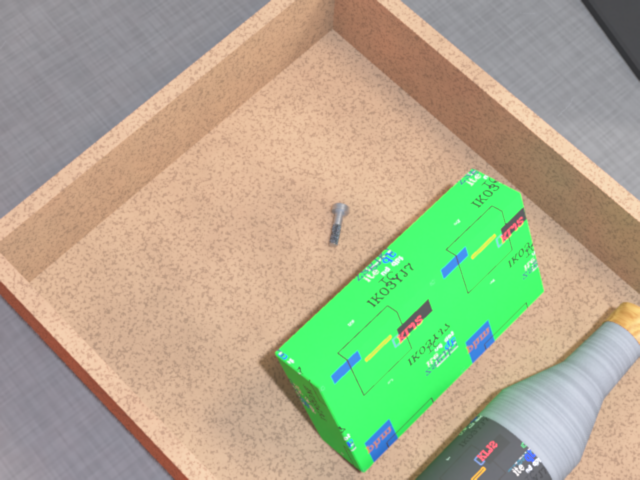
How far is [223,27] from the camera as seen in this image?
0.81m

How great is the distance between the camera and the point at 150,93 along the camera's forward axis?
785 millimetres

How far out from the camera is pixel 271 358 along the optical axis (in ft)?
2.33

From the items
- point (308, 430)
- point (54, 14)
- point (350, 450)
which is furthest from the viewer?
point (54, 14)

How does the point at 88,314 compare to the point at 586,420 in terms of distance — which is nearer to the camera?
the point at 586,420

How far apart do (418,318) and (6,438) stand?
0.26 metres

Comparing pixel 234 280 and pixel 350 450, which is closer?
pixel 350 450

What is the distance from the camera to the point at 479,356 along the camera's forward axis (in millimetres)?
698

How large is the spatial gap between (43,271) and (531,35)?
37.3cm

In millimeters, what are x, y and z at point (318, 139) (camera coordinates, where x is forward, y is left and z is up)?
(772, 1, 67)

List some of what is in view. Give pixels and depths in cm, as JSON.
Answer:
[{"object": "bolt", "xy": [338, 221], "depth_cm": 73.9}]

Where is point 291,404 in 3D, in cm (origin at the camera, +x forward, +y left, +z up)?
(70.0, 1.7, -10.0)

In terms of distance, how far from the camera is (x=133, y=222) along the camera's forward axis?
29.31 inches

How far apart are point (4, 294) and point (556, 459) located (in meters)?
0.34

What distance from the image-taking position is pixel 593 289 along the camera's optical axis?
0.73 m

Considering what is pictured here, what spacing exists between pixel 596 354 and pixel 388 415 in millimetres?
127

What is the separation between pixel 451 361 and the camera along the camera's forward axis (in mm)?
680

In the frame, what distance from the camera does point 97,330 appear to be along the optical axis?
0.71 m
